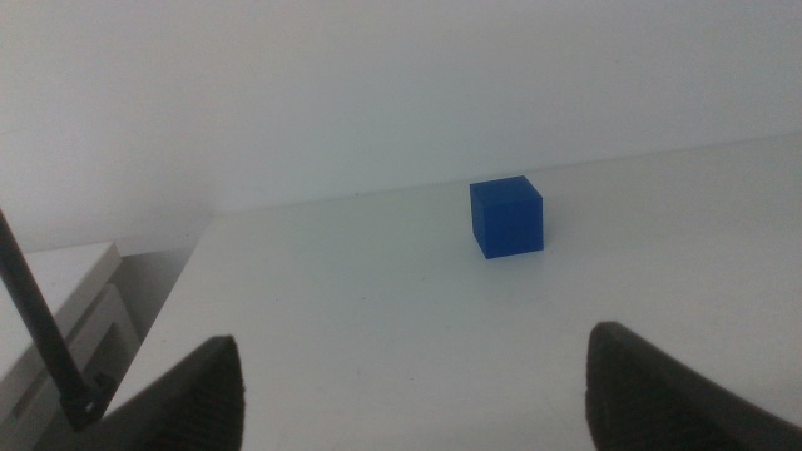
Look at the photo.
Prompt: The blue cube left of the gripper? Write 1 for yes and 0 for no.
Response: 0

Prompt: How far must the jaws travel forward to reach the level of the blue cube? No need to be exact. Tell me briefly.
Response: Something like 35 centimetres.

